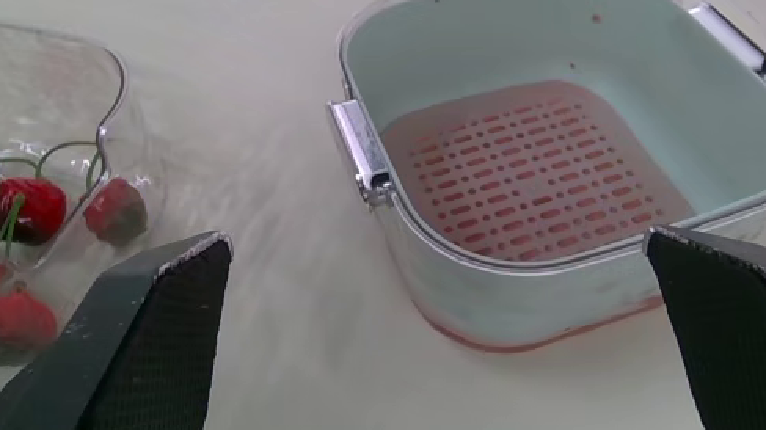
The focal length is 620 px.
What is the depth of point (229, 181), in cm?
29.8
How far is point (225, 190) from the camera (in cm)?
29.5
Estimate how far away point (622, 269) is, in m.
0.174
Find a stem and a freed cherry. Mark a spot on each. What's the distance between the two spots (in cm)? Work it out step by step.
Stem: pixel (65, 145), depth ≈ 32.1 cm
Freed cherry: pixel (44, 207), depth ≈ 28.1 cm
Difference in the image plane ≈ 3.4 cm
Depth difference = 32.1 − 28.1 = 4.0 cm
Distance = √(difference in the image plane² + depth difference²) = √(3.4² + 4.0²) = 5.2 cm
